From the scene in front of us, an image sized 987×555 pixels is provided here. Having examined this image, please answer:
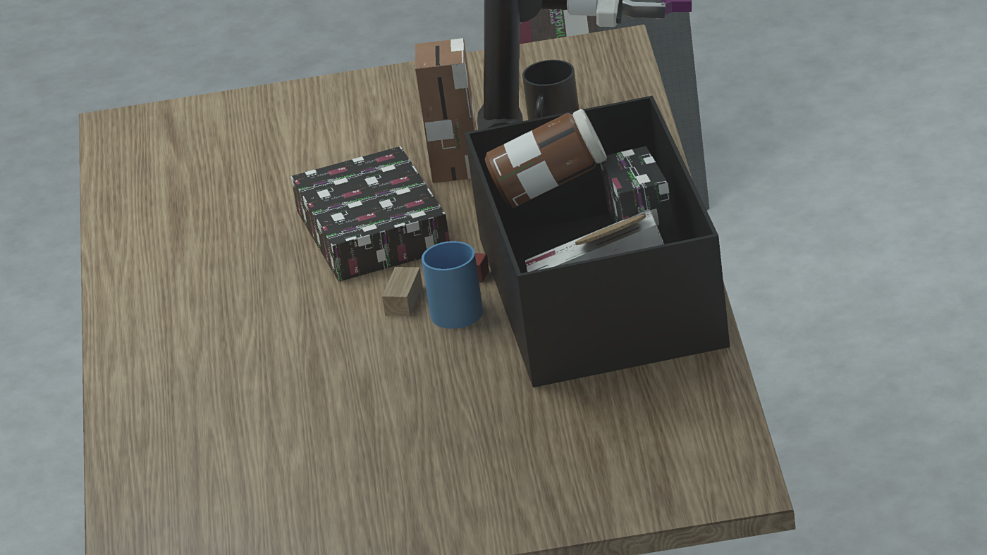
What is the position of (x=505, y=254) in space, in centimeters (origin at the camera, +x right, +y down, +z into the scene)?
(1.5, -2.9, 456.5)

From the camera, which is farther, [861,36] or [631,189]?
[861,36]

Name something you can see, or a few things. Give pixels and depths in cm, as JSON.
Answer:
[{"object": "block", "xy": [402, 291], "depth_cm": 472.7}]

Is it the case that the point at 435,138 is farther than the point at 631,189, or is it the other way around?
the point at 435,138

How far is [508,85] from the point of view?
485.5 centimetres

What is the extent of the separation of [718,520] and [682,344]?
0.361 m

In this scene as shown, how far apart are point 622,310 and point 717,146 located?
210.5 centimetres

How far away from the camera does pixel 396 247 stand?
4.828 metres

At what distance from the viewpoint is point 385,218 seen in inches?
190.36

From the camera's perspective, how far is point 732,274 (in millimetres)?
6217

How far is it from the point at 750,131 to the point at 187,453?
232.6cm

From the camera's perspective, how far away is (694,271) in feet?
14.792

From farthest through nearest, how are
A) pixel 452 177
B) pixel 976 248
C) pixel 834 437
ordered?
pixel 976 248
pixel 834 437
pixel 452 177

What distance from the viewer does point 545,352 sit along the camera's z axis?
14.864ft

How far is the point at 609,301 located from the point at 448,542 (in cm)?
41.2

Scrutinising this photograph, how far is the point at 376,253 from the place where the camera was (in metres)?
4.822

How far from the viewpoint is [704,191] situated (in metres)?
6.382

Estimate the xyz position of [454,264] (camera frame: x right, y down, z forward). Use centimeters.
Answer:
(-5.2, -1.7, 471.9)
